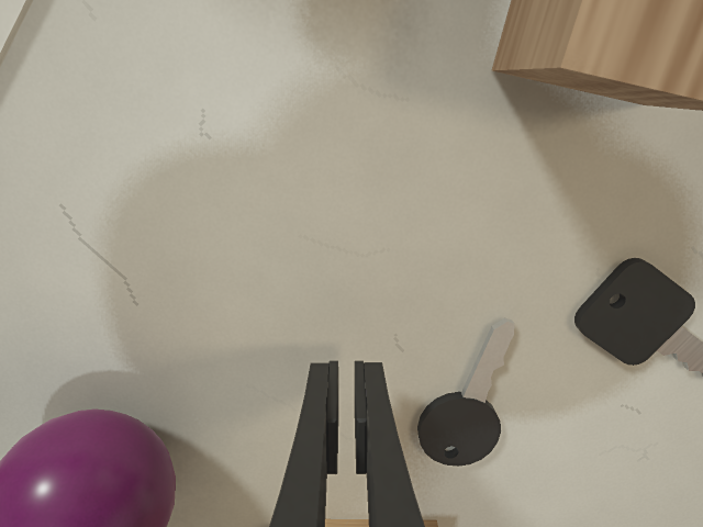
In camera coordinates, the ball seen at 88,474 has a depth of 10.3 cm.
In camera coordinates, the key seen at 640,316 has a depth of 12.4 cm.
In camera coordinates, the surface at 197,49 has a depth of 10.3 cm.
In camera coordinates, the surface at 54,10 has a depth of 10.0 cm.
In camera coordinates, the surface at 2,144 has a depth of 10.8 cm.
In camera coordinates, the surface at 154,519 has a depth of 11.0 cm.
